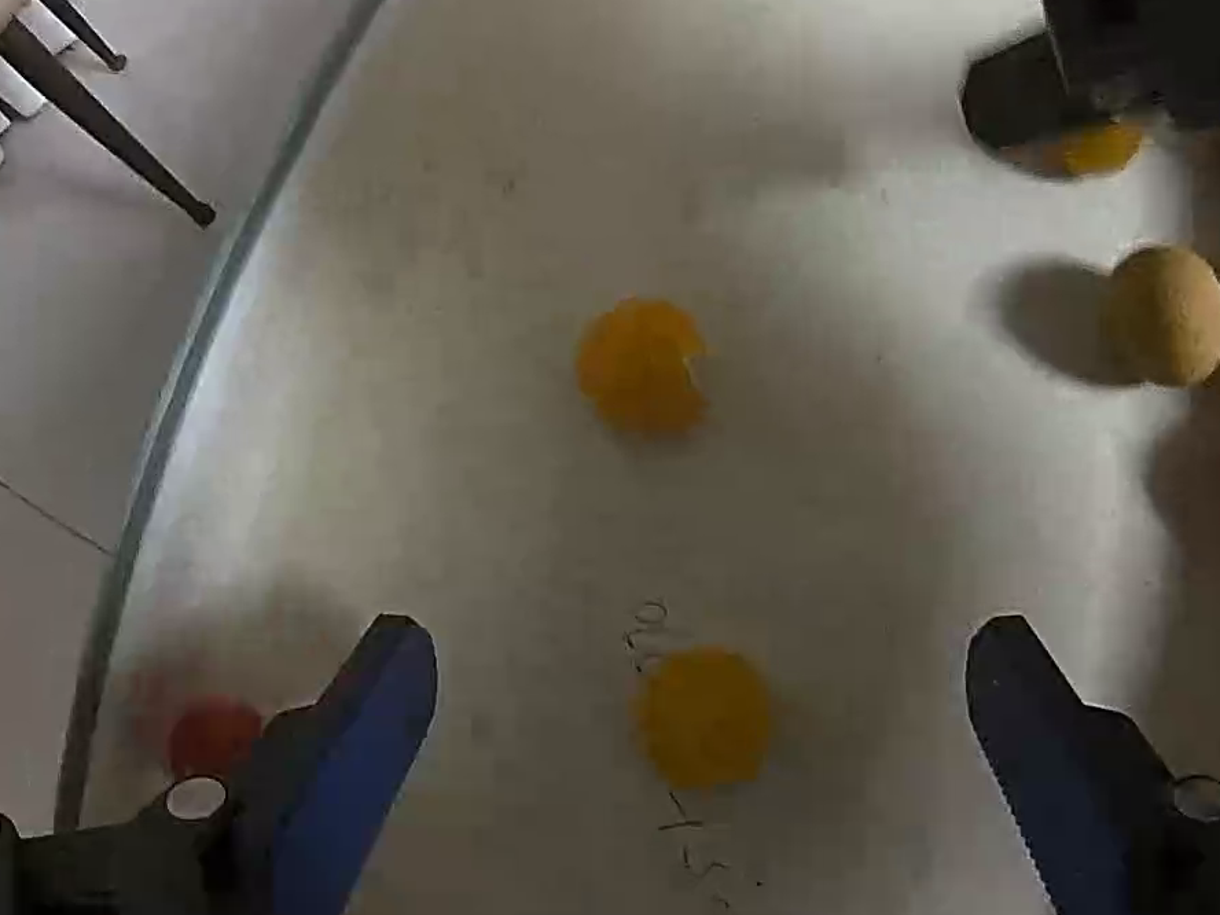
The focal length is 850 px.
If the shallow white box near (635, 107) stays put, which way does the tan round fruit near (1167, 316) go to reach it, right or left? left
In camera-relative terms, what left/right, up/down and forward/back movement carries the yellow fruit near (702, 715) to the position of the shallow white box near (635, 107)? left: 0.5 inches; up: 4.2 inches; forward: 2.0 inches
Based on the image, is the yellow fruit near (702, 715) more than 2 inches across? no
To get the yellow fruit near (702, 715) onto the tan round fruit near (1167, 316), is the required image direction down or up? up
